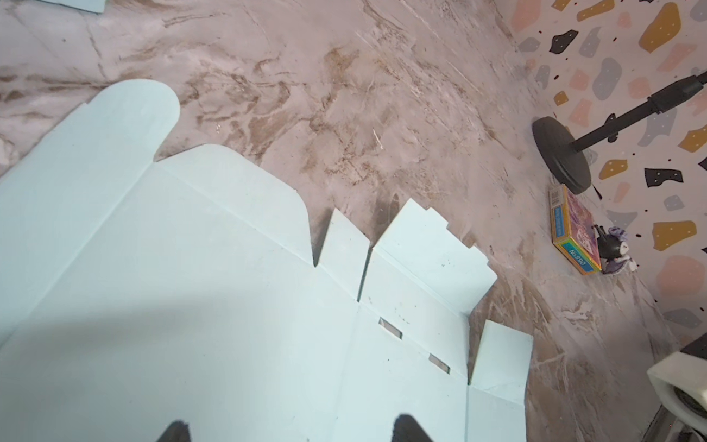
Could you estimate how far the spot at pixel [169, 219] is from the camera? Maybe 16.8 centimetres.
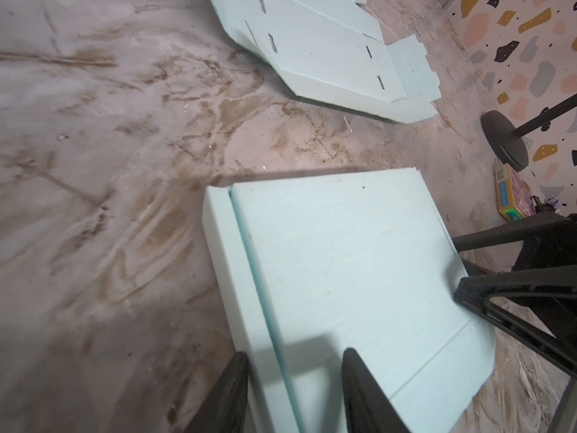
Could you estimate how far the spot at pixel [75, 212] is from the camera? Maybe 11.1 centimetres.
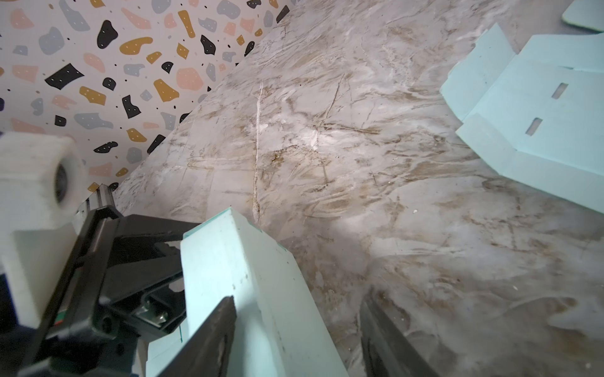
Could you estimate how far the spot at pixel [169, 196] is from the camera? Maybe 36.2 centimetres.
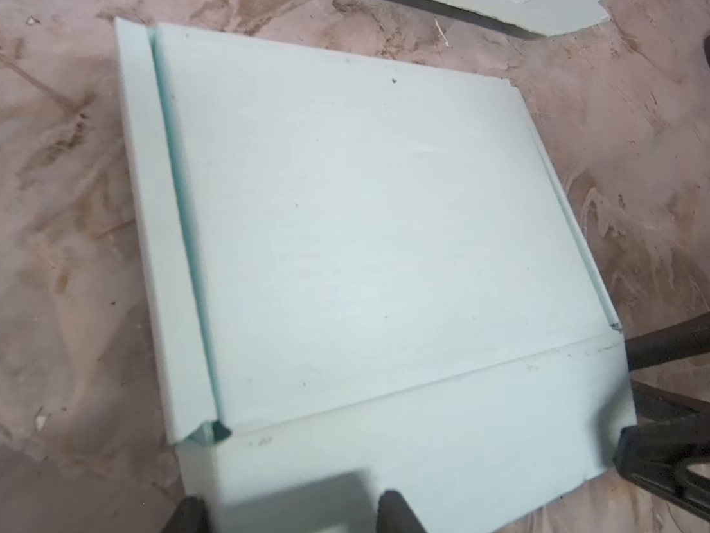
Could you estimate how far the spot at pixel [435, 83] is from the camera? Maybe 16.5 centimetres.
